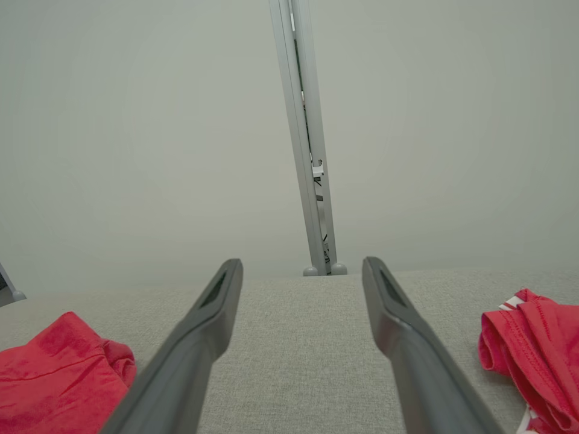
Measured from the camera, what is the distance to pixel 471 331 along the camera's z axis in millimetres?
273

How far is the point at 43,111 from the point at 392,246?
88.2 cm

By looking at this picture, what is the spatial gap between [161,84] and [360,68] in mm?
416

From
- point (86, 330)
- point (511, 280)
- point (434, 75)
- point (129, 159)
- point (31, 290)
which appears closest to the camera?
point (86, 330)

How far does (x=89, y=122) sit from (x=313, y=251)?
605mm

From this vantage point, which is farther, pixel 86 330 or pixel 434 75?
pixel 434 75

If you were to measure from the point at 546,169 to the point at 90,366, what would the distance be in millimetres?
793

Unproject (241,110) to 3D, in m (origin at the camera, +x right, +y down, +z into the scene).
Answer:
(-0.101, -0.226, 0.651)

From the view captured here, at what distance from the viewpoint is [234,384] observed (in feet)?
0.833

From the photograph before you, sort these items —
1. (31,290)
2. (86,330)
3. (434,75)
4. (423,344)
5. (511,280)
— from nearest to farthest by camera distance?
(423,344), (86,330), (511,280), (434,75), (31,290)

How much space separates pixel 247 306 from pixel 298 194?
362 mm

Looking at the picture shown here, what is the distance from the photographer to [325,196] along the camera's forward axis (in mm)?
688

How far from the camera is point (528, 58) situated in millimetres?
533

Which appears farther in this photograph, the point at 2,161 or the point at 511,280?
the point at 2,161

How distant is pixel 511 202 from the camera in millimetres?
613

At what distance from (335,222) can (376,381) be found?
19.21 inches

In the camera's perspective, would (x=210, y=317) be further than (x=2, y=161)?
No

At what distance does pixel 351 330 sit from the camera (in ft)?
0.991

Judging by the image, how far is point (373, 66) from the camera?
589 millimetres

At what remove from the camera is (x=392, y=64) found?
0.581m

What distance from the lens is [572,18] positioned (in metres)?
0.501

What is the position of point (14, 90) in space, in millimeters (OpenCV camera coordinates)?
(-643, -296, 710)

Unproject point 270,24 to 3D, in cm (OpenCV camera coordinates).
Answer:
(-3.6, -36.9, 59.5)
